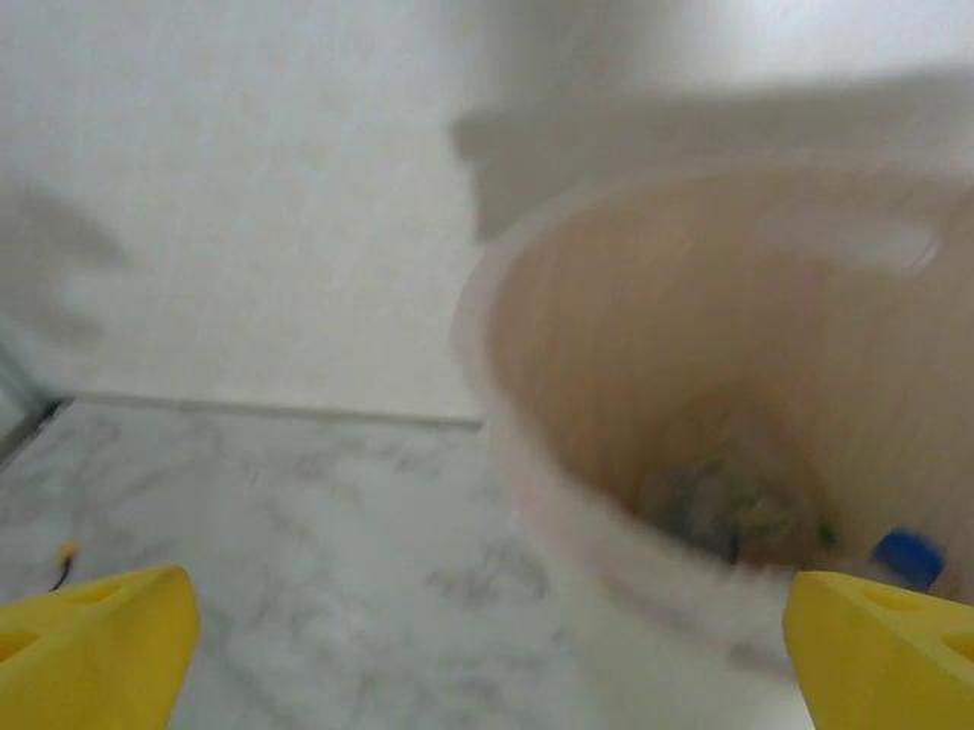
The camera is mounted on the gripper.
**Question:** If the fingertips moved straight toward the blurred bin located at column 731, row 379 and could travel 0.21 metres, would they reach it?
**Answer:** No.

**Question:** Relative position in the image: is the blue-capped bottle right or left of the blurred bin located at column 731, row 379?
**Answer:** Right.

**Question:** With respect to the picture, does the blue-capped bottle head down or up to reach the blurred bin located at column 731, row 379?
**Answer:** Up.

